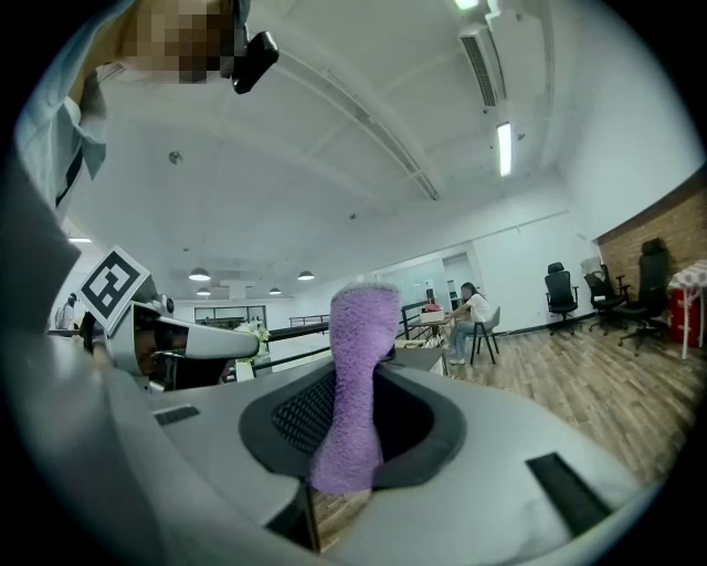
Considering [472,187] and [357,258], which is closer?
[472,187]

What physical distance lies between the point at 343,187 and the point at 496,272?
143.94 inches

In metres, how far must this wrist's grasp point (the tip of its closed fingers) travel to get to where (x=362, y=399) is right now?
0.031

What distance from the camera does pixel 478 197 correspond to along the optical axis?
2.952 meters

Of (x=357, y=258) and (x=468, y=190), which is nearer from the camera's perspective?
(x=468, y=190)

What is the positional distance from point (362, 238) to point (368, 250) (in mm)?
454

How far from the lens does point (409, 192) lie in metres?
3.656

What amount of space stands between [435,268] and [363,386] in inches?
233.18

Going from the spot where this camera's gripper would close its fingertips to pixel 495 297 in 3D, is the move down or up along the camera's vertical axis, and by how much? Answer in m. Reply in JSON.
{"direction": "down", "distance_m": 0.340}

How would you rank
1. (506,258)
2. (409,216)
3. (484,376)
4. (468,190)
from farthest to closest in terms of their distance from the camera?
1. (409,216)
2. (468,190)
3. (506,258)
4. (484,376)

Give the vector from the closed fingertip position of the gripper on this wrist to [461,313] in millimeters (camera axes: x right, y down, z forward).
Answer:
(1687, 491, 2244)

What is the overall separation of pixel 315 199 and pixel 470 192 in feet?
11.544

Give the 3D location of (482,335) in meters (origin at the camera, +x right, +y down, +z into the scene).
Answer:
(1.802, 0.802, 1.958)

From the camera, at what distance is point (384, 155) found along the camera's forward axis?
250.8 centimetres

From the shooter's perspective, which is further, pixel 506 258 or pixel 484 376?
pixel 506 258

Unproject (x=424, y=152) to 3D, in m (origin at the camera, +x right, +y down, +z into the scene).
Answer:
(1.207, -2.219, 2.351)

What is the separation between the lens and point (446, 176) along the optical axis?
116.52 inches

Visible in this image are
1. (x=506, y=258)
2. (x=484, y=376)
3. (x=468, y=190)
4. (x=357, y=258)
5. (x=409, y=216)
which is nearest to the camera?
(x=484, y=376)

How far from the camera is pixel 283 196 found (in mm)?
3152

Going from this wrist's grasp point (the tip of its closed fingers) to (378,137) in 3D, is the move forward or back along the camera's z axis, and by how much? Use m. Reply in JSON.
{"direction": "forward", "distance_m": 1.857}

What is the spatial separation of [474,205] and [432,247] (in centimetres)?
136.8

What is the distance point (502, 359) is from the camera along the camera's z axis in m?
1.793

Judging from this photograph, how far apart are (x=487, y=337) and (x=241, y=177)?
4.712 meters

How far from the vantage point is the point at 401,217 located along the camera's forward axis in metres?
4.262

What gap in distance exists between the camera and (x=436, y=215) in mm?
3636

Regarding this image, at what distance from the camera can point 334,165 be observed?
263.9cm

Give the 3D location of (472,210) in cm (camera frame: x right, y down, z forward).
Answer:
(258.8, -152.3, 308.2)
